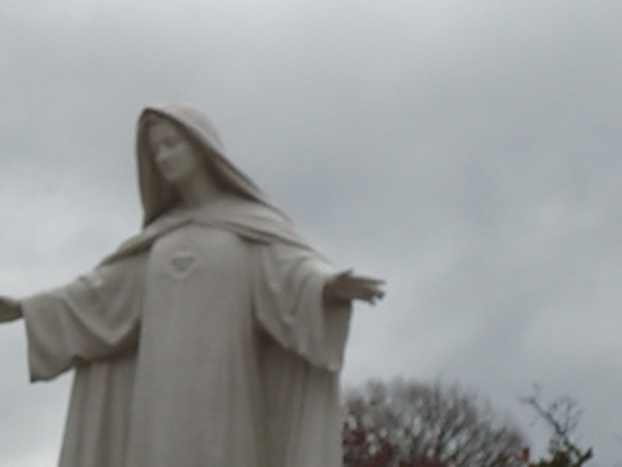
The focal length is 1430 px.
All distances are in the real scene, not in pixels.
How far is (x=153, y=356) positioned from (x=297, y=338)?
1.88ft

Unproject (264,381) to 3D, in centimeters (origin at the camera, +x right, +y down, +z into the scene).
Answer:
(-19, 60, 573)

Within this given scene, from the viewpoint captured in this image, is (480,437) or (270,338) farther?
(480,437)

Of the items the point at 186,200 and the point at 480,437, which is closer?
the point at 186,200

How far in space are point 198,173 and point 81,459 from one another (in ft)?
4.28

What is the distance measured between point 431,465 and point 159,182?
774 inches

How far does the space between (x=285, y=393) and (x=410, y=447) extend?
22.6 m

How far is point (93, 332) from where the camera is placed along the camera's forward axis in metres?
5.90

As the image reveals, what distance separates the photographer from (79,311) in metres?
5.96

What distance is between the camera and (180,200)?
6166 mm

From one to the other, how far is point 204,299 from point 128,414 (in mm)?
594

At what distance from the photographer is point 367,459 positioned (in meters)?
24.5

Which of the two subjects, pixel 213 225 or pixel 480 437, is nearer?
pixel 213 225

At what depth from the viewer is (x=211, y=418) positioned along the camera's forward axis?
537 cm

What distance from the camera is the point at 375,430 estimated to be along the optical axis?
26546mm

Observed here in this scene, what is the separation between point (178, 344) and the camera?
553cm

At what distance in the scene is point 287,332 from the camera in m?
5.57

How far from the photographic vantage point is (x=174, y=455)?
5330mm

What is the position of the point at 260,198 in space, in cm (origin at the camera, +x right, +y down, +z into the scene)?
(-22, -15, 612)

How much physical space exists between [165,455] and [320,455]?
1.93 feet

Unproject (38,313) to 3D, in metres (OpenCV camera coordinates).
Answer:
(-1.16, 0.34, 6.01)
